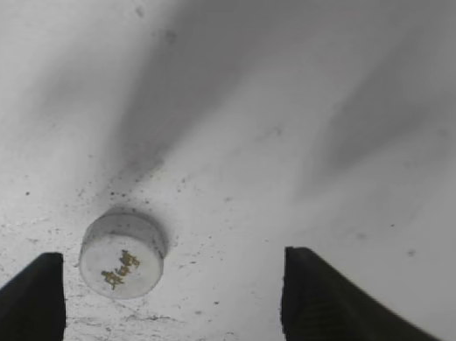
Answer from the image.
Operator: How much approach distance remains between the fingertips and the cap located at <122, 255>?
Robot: 0.8 in.
